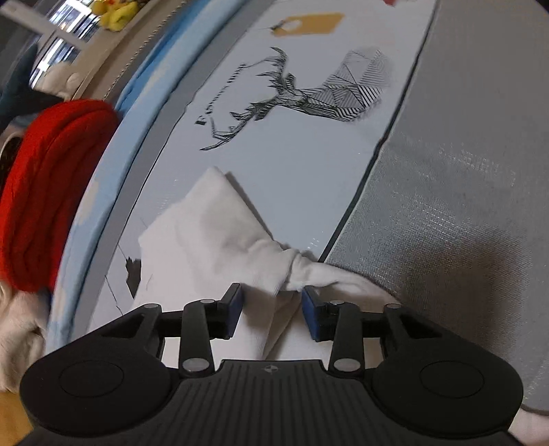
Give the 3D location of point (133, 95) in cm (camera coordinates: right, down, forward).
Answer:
(-38.9, -37.9, 57.5)

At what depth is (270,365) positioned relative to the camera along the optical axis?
0.058 metres

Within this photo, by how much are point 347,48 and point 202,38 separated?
358mm

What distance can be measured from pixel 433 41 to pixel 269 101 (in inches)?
8.35

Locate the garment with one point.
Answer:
(213,240)

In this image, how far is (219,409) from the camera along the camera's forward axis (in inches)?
1.68

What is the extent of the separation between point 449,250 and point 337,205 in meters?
0.095

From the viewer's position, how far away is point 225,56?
1.228ft

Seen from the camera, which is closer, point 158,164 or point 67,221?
point 158,164

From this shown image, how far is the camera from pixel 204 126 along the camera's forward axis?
1.088ft

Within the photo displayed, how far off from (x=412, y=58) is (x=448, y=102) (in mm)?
72

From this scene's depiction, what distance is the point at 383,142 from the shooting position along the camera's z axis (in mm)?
192

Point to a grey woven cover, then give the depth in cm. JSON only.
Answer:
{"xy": [463, 206], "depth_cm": 14.6}

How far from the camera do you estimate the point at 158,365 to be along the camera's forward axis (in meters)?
0.053

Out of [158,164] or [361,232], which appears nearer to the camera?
[361,232]

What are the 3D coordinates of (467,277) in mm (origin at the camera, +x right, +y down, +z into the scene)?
(132, 32, 134)

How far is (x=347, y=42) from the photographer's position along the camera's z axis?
0.241 metres

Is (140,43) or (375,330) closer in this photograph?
(375,330)

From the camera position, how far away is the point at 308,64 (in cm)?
26.3
